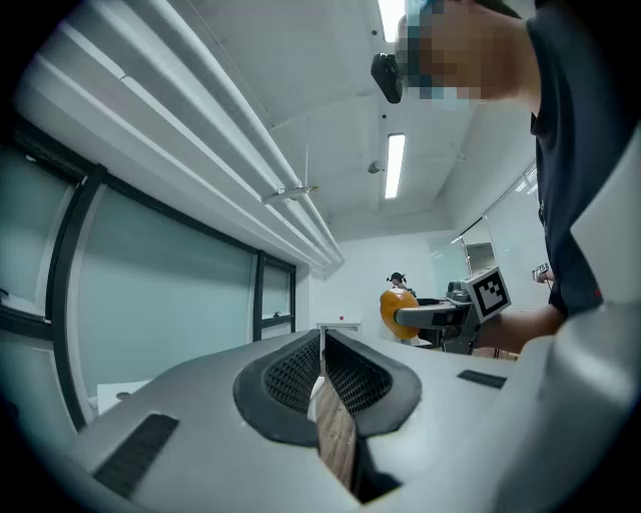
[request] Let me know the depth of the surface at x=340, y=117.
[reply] 1596 millimetres.
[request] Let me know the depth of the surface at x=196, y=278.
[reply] 1085 millimetres.
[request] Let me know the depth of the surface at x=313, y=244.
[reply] 2552 millimetres.
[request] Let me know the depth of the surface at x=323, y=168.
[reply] 2480 millimetres.
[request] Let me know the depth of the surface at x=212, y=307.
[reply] 1190 millimetres.
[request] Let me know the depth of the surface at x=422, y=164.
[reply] 2284 millimetres.
